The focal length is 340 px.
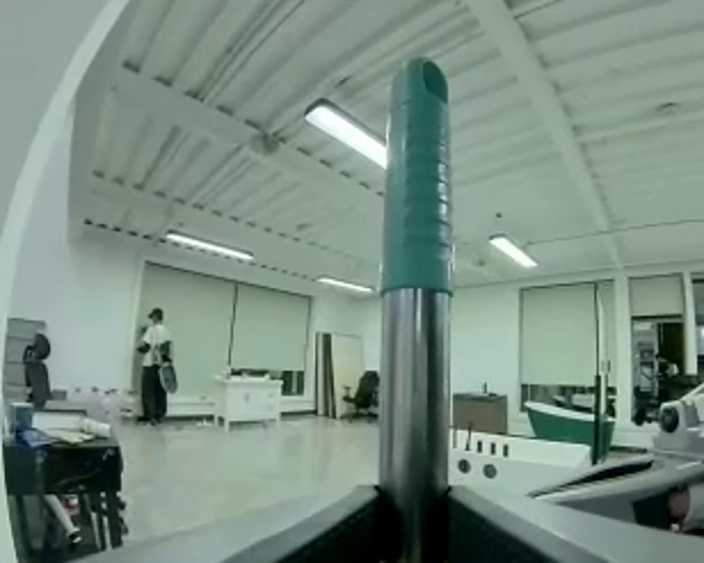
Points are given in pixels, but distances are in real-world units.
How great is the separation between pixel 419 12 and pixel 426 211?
1.863m

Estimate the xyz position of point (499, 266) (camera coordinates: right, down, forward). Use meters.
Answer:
(2.097, -0.246, 4.644)

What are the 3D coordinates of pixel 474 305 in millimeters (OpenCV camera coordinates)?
(1920, 359, 5176)

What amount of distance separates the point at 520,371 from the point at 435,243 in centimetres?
546.6

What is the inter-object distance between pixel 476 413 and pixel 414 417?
214.29 inches

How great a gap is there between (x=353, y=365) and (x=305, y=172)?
156.21 inches

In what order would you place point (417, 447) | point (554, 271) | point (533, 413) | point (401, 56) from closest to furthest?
point (417, 447) → point (401, 56) → point (533, 413) → point (554, 271)

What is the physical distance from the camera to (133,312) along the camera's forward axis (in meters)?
4.987

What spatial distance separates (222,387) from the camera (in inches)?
200.93

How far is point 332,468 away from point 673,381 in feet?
14.726

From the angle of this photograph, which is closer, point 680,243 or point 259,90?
point 259,90

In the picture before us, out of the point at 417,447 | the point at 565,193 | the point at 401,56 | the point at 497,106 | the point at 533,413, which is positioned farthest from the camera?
the point at 533,413

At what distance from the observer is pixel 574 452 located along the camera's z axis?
1929 millimetres

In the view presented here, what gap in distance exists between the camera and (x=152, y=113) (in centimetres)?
218.7

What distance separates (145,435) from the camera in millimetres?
4070

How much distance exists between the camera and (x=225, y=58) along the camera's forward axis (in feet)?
6.575

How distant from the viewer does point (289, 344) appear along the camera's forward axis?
580.0cm

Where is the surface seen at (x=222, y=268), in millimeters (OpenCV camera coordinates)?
(-2066, -221, 5493)

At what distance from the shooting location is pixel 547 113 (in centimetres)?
183.9

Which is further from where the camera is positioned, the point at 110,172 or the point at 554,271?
the point at 554,271

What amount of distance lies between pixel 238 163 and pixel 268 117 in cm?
81.5

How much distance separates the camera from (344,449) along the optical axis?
4225mm
